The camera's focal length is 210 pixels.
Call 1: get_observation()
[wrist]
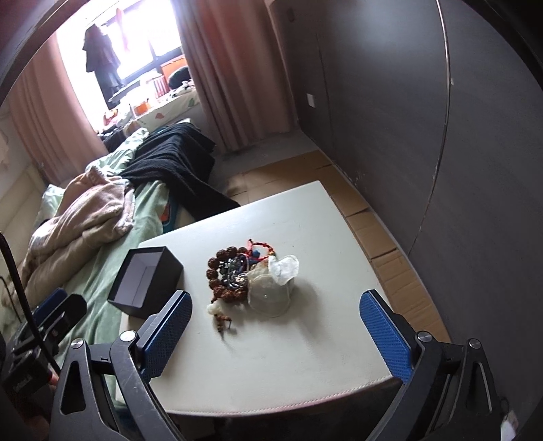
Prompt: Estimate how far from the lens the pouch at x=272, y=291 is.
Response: approximately 249 millimeters

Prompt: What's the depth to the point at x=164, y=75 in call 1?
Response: approximately 1554 millimeters

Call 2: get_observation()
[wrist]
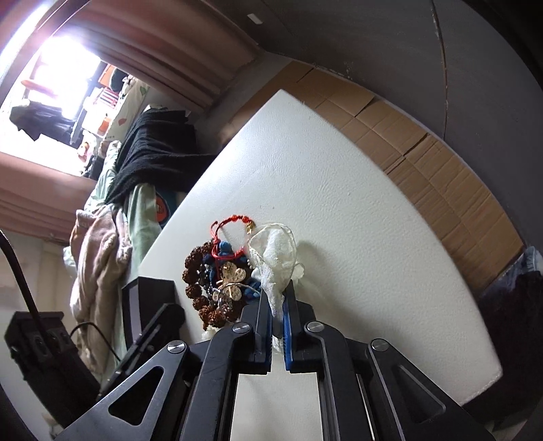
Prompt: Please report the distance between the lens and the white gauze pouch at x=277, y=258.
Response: approximately 100 millimeters

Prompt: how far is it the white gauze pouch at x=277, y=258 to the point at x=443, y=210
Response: approximately 551 millimeters

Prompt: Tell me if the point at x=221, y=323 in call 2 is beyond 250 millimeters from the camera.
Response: nope

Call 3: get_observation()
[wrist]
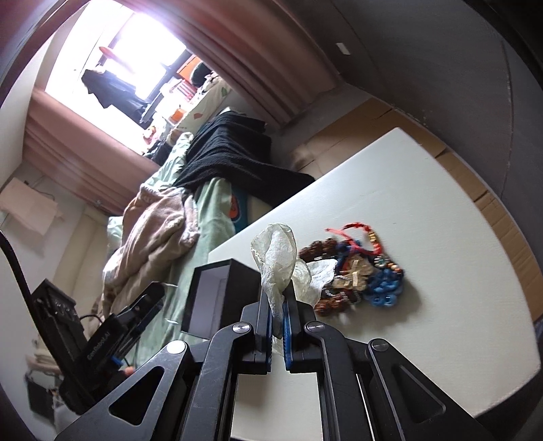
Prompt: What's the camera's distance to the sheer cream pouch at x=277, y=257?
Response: approximately 108 millimeters

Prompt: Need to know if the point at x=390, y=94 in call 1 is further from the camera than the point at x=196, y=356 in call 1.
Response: yep

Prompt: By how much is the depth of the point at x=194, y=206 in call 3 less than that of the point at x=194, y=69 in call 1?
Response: 390 millimeters

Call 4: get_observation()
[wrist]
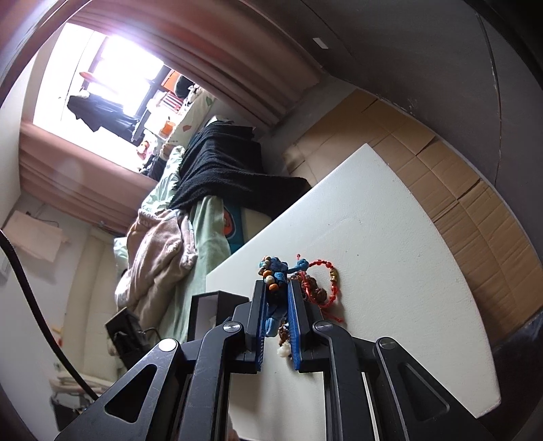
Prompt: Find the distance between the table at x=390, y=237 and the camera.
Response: approximately 198 millimeters

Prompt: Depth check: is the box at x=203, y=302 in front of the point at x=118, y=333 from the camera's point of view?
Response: nope

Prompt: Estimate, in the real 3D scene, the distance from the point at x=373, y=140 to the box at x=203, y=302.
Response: approximately 887 millimeters

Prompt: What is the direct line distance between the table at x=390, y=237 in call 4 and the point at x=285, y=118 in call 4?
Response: approximately 1513 millimeters

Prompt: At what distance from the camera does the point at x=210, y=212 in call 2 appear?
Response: approximately 252 millimeters

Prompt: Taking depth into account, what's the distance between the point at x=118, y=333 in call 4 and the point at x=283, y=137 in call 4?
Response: approximately 1449 millimeters

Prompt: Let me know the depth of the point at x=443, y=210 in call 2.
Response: approximately 418 millimeters

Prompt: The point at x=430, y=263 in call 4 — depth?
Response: approximately 155 millimeters

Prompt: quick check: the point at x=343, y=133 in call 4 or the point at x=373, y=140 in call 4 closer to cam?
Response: the point at x=373, y=140 in call 4

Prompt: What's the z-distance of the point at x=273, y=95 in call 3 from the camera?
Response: approximately 1250 millimeters

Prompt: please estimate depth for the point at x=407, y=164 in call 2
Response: approximately 499 millimeters

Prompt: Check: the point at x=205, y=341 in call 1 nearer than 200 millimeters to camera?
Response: nope

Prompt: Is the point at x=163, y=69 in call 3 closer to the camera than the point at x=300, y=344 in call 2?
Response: nope

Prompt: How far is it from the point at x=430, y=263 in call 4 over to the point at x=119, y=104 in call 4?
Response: approximately 2786 millimeters

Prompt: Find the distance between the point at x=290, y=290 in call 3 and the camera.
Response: approximately 107 millimeters

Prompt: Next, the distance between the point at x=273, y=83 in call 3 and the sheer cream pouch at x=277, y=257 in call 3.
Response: approximately 1501 millimeters

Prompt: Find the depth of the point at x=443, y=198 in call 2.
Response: approximately 421 millimeters

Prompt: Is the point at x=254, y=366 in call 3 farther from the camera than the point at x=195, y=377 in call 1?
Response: nope

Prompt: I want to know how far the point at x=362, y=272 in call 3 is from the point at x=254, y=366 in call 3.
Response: approximately 147 millimeters

